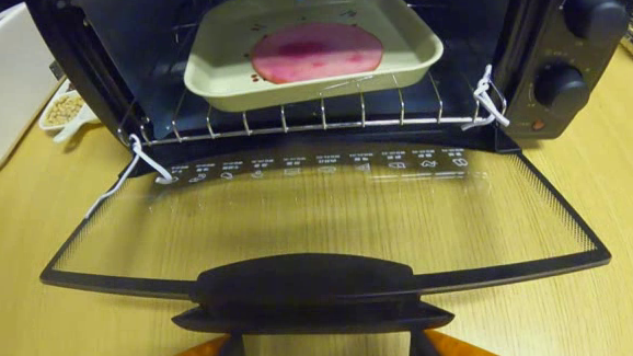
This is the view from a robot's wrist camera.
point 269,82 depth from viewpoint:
0.184m
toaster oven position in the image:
333,38
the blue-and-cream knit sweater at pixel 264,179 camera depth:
no blue-and-cream knit sweater in view
